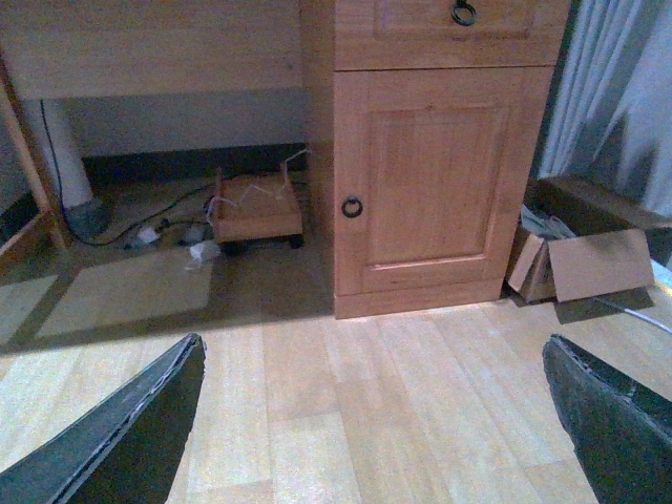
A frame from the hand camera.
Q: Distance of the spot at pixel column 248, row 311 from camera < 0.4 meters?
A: no
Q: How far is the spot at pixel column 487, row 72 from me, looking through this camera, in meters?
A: 0.735 meters
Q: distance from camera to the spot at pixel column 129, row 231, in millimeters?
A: 1404 millimeters
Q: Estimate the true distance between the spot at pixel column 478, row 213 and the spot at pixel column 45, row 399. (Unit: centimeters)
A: 92.2 centimeters
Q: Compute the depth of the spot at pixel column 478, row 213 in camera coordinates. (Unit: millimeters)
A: 876 millimeters
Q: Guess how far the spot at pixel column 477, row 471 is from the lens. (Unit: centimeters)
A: 65.0 centimeters
